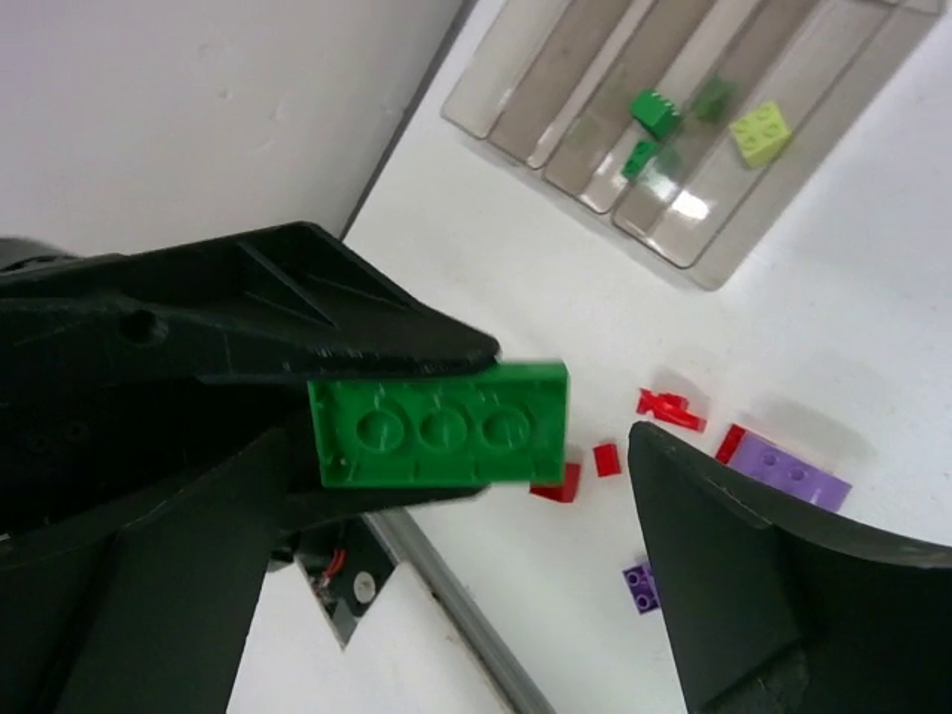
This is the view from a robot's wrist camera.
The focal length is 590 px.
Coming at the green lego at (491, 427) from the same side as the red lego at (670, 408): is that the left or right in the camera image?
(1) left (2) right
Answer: 2
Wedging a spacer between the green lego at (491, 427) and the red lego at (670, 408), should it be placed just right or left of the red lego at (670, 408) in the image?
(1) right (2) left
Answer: 2
